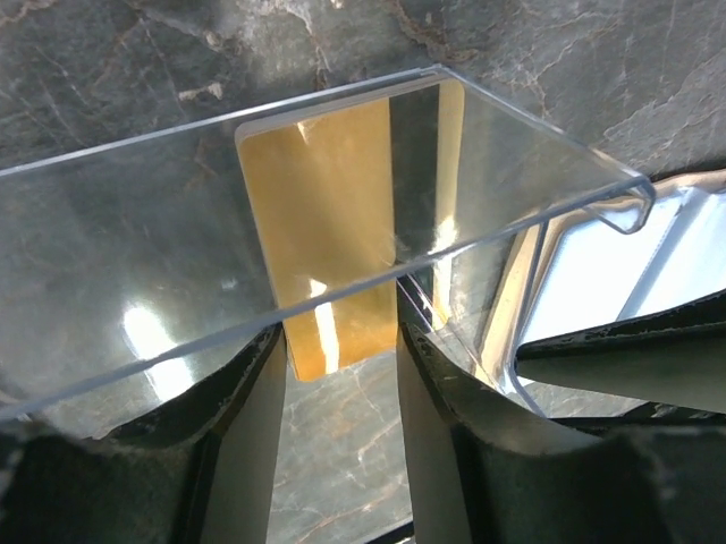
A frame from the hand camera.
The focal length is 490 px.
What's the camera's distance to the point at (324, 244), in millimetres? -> 130
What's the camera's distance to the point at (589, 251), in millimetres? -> 190
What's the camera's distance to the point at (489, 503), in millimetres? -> 56
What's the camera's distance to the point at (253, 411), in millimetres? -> 91
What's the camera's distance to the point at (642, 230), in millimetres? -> 196
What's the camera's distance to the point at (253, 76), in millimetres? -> 105
